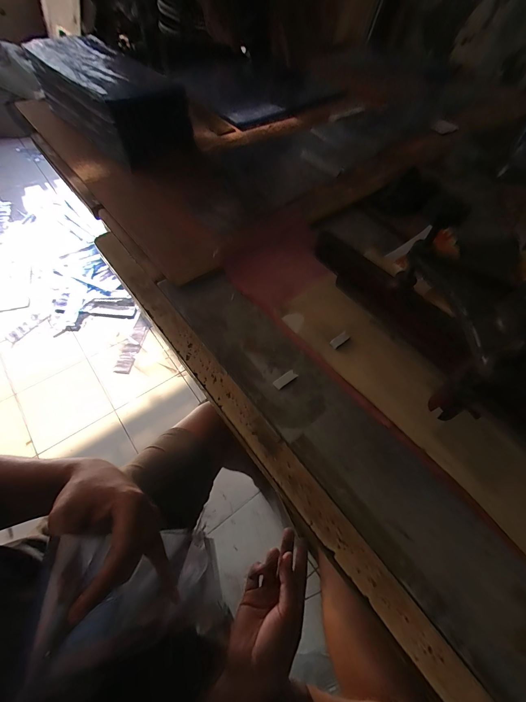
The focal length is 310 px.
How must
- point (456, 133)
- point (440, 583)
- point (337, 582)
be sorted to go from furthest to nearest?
1. point (456, 133)
2. point (337, 582)
3. point (440, 583)

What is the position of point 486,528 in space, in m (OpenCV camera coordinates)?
(0.224, 0.177, 0.308)

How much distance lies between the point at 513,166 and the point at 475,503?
0.543 m

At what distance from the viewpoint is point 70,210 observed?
206.6cm

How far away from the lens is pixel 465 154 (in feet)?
1.881

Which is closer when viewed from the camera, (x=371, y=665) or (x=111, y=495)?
(x=111, y=495)

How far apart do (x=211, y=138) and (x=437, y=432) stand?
77.6 centimetres

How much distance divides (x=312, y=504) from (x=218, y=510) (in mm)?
903

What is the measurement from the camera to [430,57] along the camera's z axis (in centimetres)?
133.4

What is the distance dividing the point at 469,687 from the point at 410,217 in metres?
0.636

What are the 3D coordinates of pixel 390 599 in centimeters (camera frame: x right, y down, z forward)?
(11.5, 22.4, 27.8)

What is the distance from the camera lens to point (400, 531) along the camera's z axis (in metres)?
0.303

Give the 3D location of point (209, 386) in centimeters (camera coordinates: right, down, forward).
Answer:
(-6.7, 4.4, 38.3)

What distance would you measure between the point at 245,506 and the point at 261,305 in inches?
36.42

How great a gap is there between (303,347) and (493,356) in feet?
0.697

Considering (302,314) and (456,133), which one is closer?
(302,314)

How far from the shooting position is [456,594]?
0.279m

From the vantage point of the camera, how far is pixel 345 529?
0.304 meters

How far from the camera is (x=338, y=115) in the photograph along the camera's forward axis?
0.783m

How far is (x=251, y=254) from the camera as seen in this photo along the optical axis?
0.468m

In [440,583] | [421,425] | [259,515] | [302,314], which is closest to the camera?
[440,583]

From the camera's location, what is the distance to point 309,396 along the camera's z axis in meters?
0.377

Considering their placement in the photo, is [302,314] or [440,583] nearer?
[440,583]
